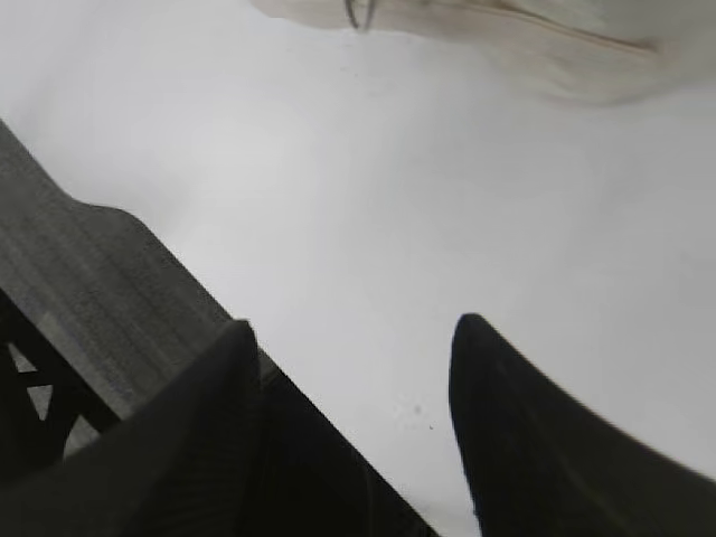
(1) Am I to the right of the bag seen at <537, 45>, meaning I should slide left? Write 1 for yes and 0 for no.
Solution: 0
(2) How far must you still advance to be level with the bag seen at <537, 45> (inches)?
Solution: approximately 5.8 in
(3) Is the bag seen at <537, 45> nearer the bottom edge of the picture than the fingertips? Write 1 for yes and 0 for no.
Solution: 0
